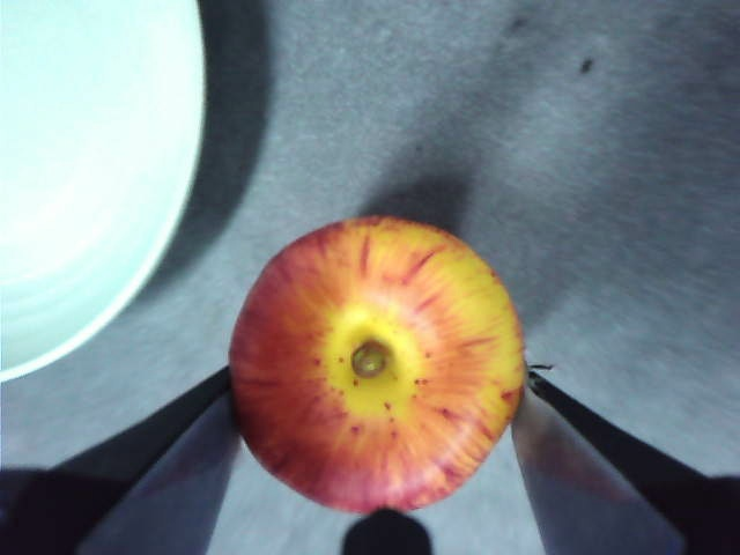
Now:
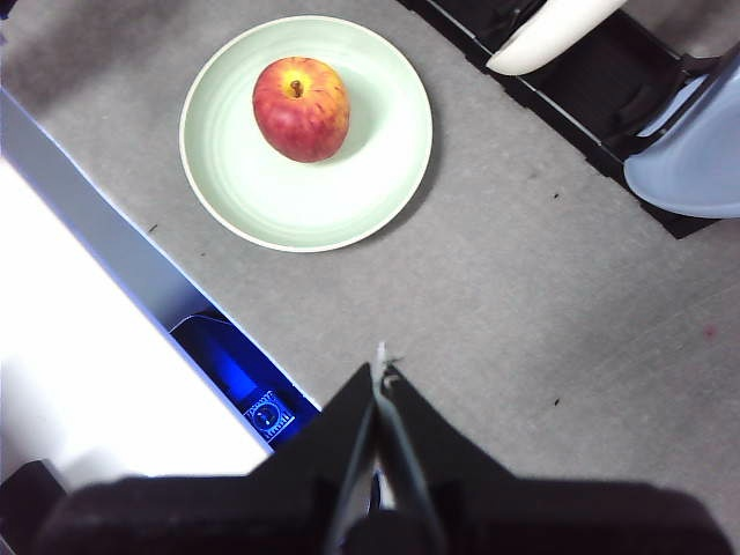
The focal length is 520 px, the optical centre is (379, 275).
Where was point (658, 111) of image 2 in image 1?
out of view
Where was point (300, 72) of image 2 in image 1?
out of view
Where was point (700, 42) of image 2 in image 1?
out of view
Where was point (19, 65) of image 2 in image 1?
out of view
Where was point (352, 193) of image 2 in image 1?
[78, 192]
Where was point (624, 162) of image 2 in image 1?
out of view
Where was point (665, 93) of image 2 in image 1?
out of view
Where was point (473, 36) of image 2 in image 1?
out of view
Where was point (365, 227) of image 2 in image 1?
[113, 290]
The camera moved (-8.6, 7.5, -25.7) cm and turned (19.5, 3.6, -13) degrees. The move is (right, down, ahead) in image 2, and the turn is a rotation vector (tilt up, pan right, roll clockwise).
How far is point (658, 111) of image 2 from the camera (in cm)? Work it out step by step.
In image 1: out of view, so can't triangulate
Estimated depth: about 42.2 cm
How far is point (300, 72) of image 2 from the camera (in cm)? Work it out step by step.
In image 1: out of view, so can't triangulate
Estimated depth: about 37.0 cm
